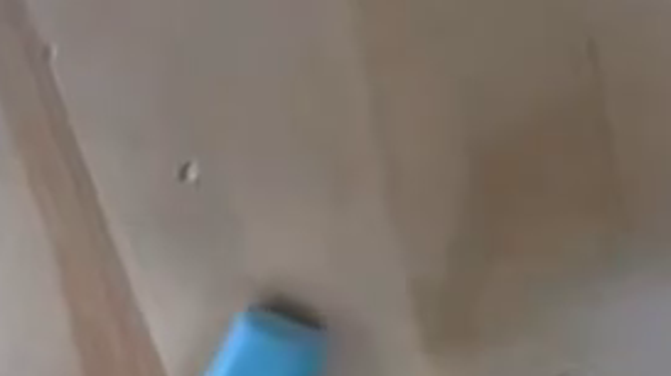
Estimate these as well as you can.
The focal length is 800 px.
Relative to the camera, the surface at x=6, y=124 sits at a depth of 4.4 inches.
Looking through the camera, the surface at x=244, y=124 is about 4.1 inches away.
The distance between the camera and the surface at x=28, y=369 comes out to 5.0 inches.
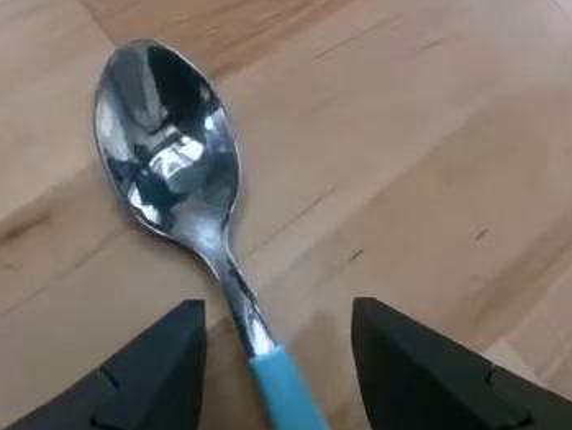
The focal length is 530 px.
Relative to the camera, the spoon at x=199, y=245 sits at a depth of 4.0 inches.
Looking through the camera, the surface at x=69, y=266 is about 3.8 inches away.
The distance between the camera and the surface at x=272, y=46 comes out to 4.8 inches.
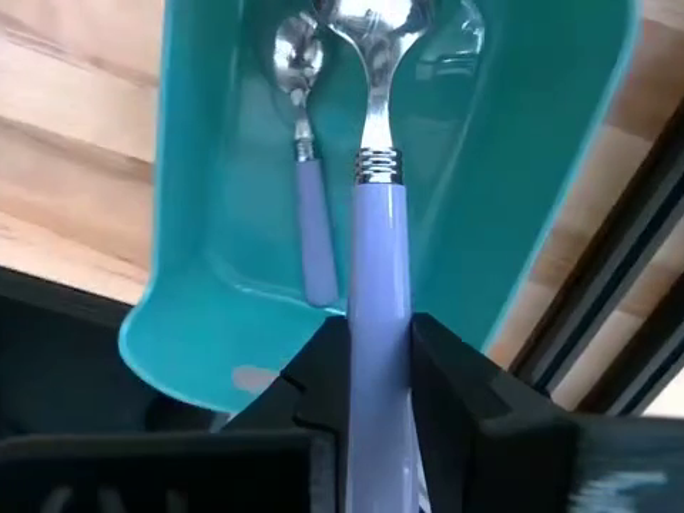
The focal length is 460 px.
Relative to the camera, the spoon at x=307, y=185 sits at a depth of 9.1 inches.
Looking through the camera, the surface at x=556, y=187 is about 6.1 inches away.
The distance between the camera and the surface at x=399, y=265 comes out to 4.2 inches.
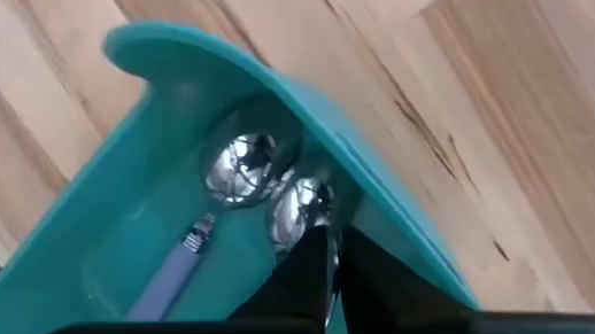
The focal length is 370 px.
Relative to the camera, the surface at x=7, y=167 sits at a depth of 8.4 inches.
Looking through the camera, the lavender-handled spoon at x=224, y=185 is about 6.3 inches away.
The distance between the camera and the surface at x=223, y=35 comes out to 6.1 inches.
